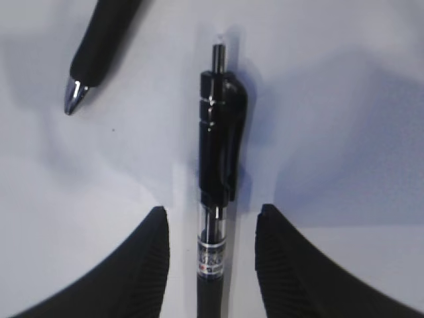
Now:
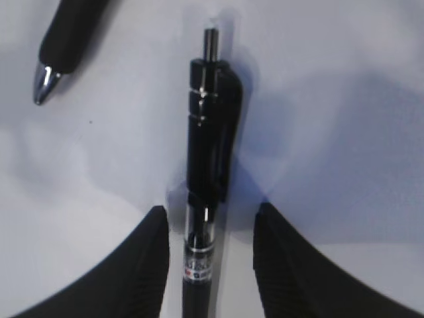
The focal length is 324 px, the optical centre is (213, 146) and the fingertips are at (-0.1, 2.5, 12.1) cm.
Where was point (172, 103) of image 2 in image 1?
[185, 111]
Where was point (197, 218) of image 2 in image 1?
[208, 216]
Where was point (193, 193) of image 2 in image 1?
[204, 192]
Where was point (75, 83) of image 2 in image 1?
[100, 95]
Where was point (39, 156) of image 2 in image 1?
[68, 159]
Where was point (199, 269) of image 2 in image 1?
[211, 264]
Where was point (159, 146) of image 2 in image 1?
[174, 150]
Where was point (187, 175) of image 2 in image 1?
[199, 176]
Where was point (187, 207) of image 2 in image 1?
[200, 205]
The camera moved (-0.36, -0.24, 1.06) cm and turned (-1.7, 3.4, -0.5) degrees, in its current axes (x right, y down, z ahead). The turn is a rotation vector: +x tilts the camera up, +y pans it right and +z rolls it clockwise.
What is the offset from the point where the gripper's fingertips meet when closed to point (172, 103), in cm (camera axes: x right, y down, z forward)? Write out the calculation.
Same point in image 1: (185, 111)
Lens distortion: small
Corrected for the turn = (185, 111) rotated by (1.7, -3.4, 0.5) degrees = (166, 101)
Disparity in x = 166 − 172 = -6 px, too small to triangulate
Depth by eye ≈ 10.6 cm
Right of the camera = (x − centre x) × depth ÷ focal length = (172 − 213) × 10.6 ÷ 324 = -1.3 cm
Down from the camera = (y − centre y) × depth ÷ focal length = (103 − 146) × 10.6 ÷ 324 = -1.4 cm
Offset = (right, down, depth) − fingertips = (-1.3, -1.4, 10.6) − (-0.1, 2.5, 12.1) = (-1.2, -3.9, -1.5) cm
Would closing now pinch that exact spot? no
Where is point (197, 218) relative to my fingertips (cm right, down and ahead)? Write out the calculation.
Same point in image 1: (208, 216)
Lens distortion: small
Corrected for the turn = (208, 216) rotated by (1.7, -3.4, 0.5) degrees = (188, 206)
Disparity in y = 206 − 218 = -12 px
Pixels from centre = 206 − 146 = 60 px
Depth = (focal length × move down − pixels from centre × move ahead) ÷ disparity = (324 × (-0.24) − 60 × 1.06) ÷ (-12) = (-77.76 − 63.6) ÷ (-12) = -141.36 ÷ (-12) = 11.8 cm
Right of the camera = (x − centre x) × depth ÷ focal length = (197 − 213) × 11.8 ÷ 324 = -0.6 cm
Down from the camera = (y − centre y) × depth ÷ focal length = (218 − 146) × 11.8 ÷ 324 = 2.6 cm
Offset = (right, down, depth) − fingertips = (-0.6, 2.6, 11.8) − (-0.1, 2.5, 12.1) = (-0.5, 0.1, -0.3) cm
Would closing now pinch that exact spot? yes
